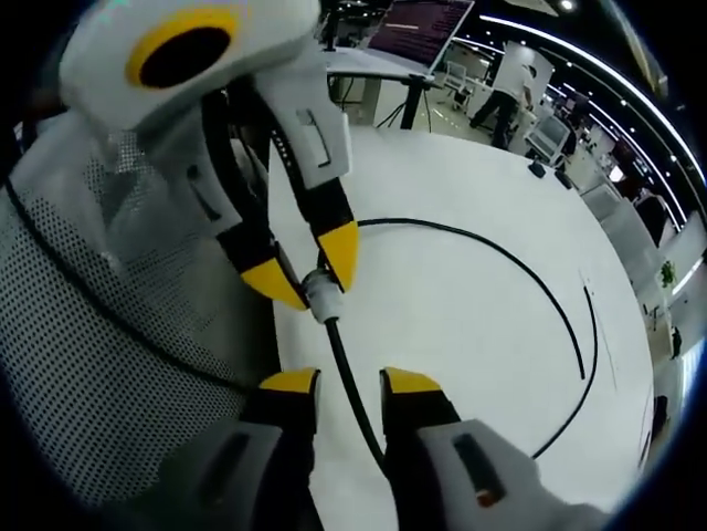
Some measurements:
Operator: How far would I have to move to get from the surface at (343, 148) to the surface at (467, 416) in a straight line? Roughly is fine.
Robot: About 24 cm.
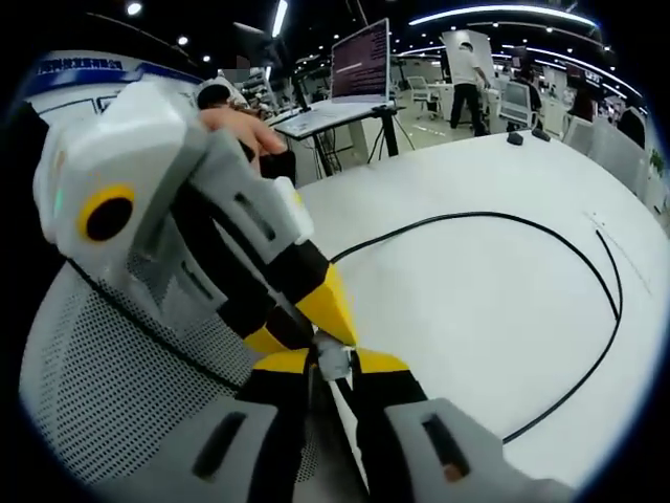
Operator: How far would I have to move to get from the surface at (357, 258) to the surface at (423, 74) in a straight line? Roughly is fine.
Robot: About 603 cm.
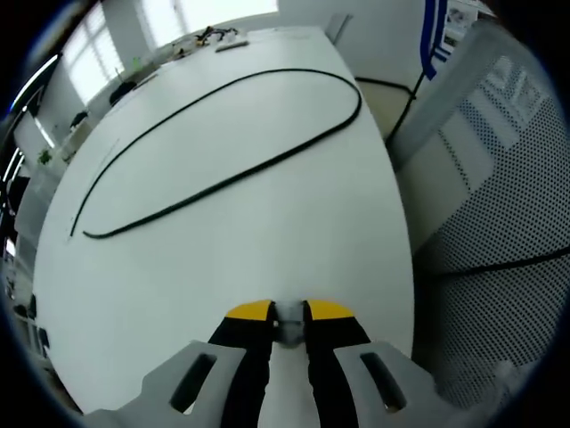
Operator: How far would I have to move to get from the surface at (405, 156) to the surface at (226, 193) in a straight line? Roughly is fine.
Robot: About 21 cm.
